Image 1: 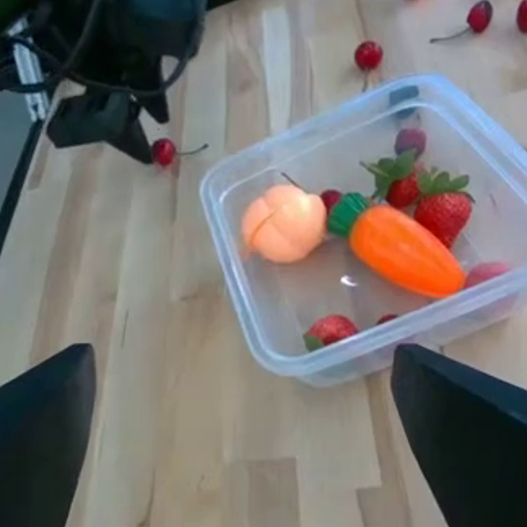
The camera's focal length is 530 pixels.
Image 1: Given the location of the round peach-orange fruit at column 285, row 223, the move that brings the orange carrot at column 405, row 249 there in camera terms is 6.3 cm left, 1.8 cm up and 3.6 cm forward.
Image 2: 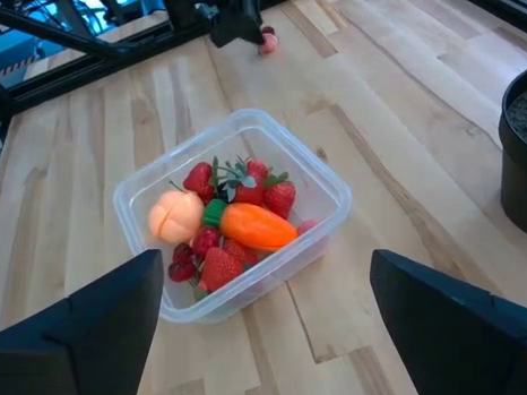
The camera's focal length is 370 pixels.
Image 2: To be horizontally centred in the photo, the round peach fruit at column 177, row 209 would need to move right.
